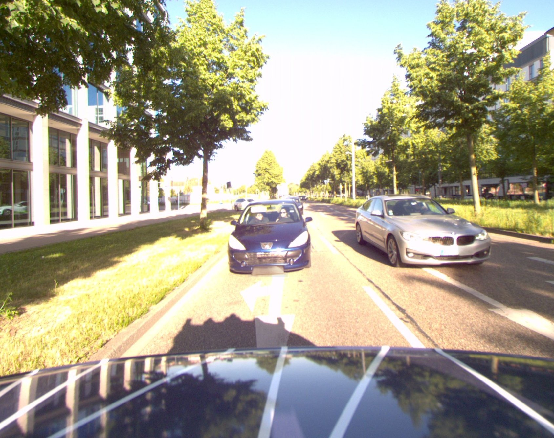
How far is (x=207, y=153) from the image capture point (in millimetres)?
13767

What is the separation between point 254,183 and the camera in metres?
51.7

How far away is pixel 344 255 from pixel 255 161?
45.4 metres

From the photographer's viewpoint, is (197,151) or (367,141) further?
(367,141)

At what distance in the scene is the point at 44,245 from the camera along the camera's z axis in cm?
1148

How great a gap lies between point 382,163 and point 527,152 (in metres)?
29.9

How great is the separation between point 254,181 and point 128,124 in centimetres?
4053

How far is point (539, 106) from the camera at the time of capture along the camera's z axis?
22.1 meters

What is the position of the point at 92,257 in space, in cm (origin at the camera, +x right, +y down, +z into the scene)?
(-525, 106, 875)

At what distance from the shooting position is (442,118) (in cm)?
1349

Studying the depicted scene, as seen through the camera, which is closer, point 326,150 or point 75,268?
point 75,268

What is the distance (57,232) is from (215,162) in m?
9.01

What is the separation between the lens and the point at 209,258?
7.91m

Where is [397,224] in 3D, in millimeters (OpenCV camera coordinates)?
(2759, 108, 6783)

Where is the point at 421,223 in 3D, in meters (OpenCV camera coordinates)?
(3.22, 0.09, 6.58)

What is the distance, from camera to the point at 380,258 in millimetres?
7714

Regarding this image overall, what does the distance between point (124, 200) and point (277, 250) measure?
32711 mm

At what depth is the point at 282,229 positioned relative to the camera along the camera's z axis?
6683 millimetres

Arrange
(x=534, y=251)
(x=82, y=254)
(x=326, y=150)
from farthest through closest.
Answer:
(x=326, y=150)
(x=82, y=254)
(x=534, y=251)

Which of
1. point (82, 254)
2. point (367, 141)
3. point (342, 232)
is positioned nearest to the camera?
point (82, 254)

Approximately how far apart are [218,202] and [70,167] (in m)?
36.1

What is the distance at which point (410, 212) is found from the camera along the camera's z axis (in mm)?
7859

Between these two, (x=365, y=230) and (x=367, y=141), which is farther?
(x=367, y=141)
